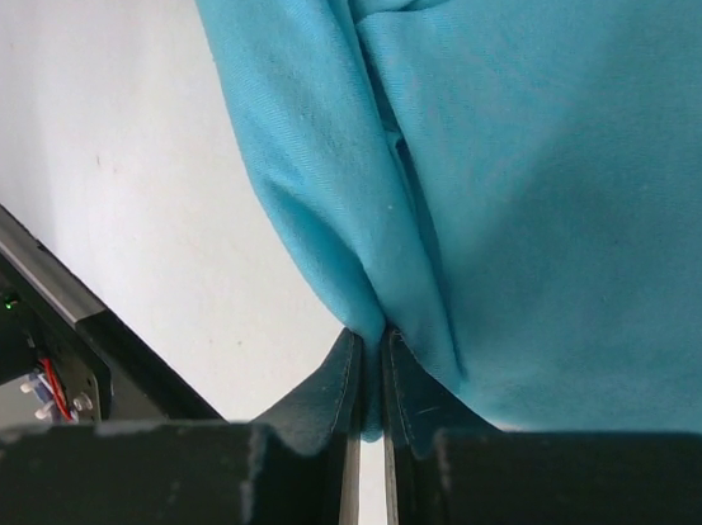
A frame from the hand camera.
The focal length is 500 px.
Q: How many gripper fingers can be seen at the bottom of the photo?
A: There are two gripper fingers.
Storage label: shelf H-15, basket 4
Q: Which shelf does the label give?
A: H-15
Q: Is the surface at [334, 477] nearer to the point the photo was taken from than the t-shirt at [537, 164]? (Y/N)
A: Y
Q: So how far away from us is the surface at [199, 412] in this picture (m)?
A: 0.290
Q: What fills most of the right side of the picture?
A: blue fabric
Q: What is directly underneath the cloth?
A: a white surface
